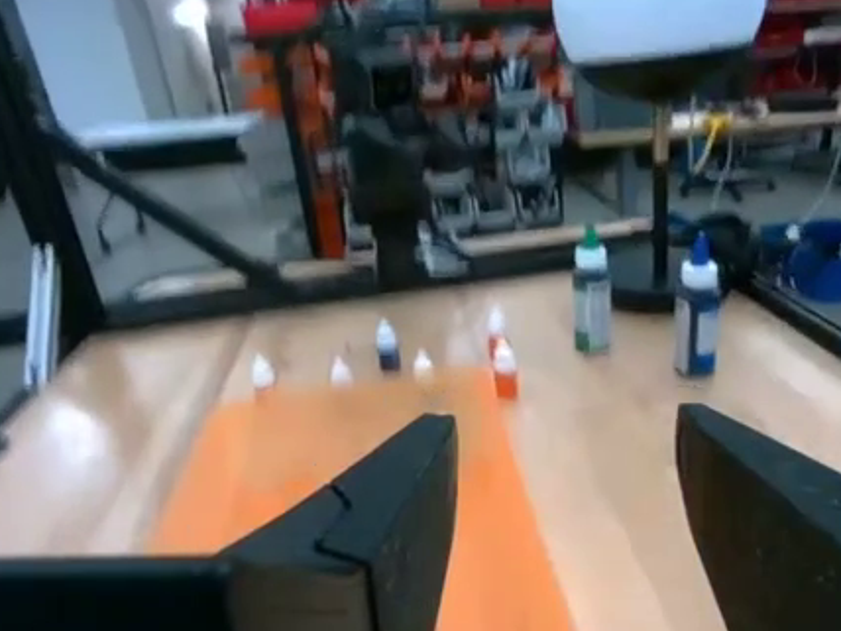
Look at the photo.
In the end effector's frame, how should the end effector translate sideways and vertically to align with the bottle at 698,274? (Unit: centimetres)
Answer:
14 centimetres to the right and 9 centimetres down
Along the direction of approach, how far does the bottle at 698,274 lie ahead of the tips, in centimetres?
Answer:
39 centimetres
